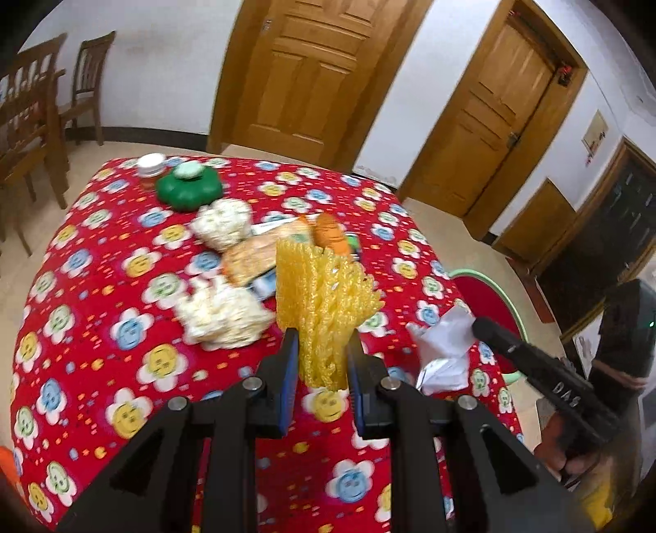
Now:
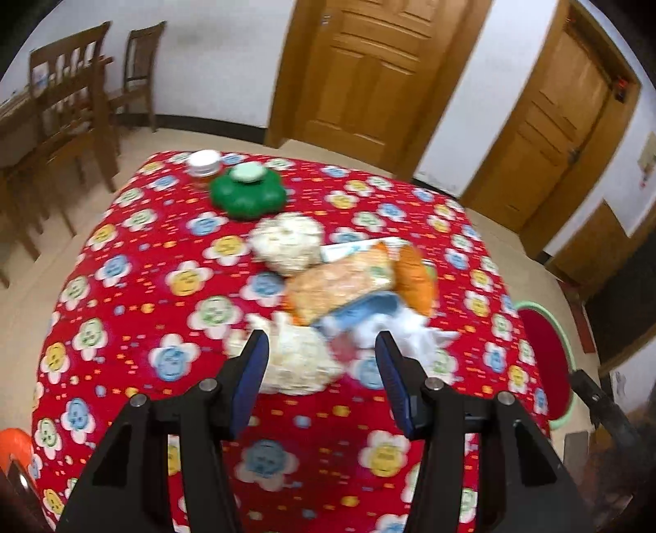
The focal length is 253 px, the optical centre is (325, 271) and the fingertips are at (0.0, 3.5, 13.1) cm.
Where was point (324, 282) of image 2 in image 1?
[254, 251]
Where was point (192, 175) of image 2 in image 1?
[140, 176]
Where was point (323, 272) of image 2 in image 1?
[253, 242]
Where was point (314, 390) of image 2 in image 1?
[251, 341]
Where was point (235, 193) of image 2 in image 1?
[178, 188]
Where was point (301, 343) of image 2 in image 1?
[236, 302]
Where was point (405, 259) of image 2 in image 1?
[322, 224]
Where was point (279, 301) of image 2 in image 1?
[217, 273]
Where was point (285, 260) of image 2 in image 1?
[220, 236]
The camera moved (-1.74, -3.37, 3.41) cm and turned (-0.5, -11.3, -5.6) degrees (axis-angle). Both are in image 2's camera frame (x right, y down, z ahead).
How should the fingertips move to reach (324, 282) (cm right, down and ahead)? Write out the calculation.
Match in image 1: (254, 251)
Lens distortion: small
Corrected for the turn = (254, 251) rotated by (0.5, 11.3, 5.6) degrees = (308, 245)
Disparity in y = 245 − 282 = -37 px
Pixels from centre = 245 − 271 = -26 px
Depth = (focal length × move down − pixels from centre × move ahead) ÷ disparity = (253 × (-3.37) − (-26) × 3.41) ÷ (-37) = (-852.61 − (-88.66)) ÷ (-37) = -763.95 ÷ (-37) = 20.6 cm
Right of the camera = (x − centre x) × depth ÷ focal length = (324 − 325) × 20.6 ÷ 253 = -0.1 cm
Down from the camera = (y − centre y) × depth ÷ focal length = (282 − 271) × 20.6 ÷ 253 = 0.9 cm
Offset = (right, down, depth) − fingertips = (-0.1, 0.9, 20.6) − (0.0, 3.5, 13.1) = (-0.1, -2.6, 7.5) cm
Between the fingers? no
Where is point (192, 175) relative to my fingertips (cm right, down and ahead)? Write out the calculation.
Match in image 1: (140, 176)
Lens distortion: too large to triangulate
Depth ≈ 25.8 cm
Right of the camera ≈ -16.1 cm
Down from the camera ≈ -11.6 cm
Offset = (right, down, depth) − fingertips = (-16.1, -11.6, 25.8) − (0.0, 3.5, 13.1) = (-16.1, -15.1, 12.7) cm
Between the fingers? no
